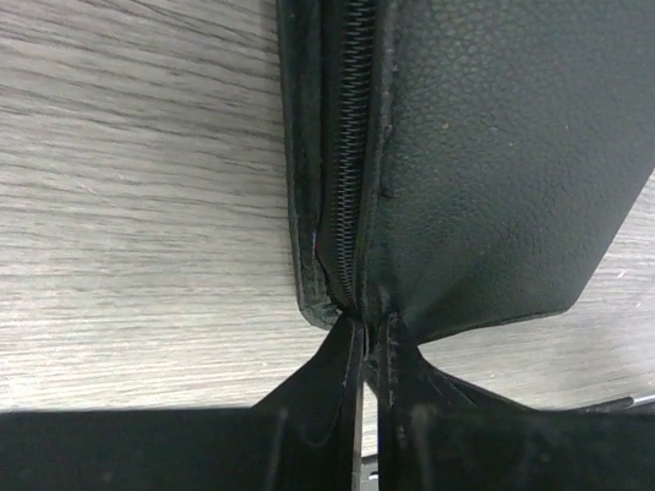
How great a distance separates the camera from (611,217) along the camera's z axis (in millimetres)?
191

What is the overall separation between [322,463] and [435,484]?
0.053ft

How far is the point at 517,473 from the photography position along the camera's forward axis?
0.030 meters

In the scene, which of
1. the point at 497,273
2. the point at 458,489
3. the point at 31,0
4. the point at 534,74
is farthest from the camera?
the point at 497,273

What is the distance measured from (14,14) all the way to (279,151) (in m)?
0.053

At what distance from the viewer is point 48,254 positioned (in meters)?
0.118

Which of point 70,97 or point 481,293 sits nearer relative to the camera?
point 70,97

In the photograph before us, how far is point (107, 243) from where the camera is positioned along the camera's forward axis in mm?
121

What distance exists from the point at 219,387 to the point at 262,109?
0.324 ft

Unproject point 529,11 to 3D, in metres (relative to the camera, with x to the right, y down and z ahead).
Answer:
(0.043, -0.050, 0.109)

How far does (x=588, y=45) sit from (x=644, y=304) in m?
0.206

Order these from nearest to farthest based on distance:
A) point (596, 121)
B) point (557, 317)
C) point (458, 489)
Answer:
point (458, 489)
point (596, 121)
point (557, 317)

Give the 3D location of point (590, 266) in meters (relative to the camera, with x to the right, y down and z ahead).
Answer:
(0.112, 0.009, 0.215)

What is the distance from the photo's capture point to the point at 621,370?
1.114ft

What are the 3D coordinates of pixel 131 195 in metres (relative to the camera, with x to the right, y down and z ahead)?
(-0.041, -0.010, 0.115)

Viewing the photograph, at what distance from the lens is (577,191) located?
16.3 centimetres

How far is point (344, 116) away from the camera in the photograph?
0.110 meters

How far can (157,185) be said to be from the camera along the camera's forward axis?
11.6 centimetres

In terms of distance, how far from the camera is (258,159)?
0.121 meters

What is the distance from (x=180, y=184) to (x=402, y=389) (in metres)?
0.065

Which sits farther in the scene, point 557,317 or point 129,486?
point 557,317

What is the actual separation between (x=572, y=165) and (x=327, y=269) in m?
0.081

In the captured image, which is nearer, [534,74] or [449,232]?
[534,74]
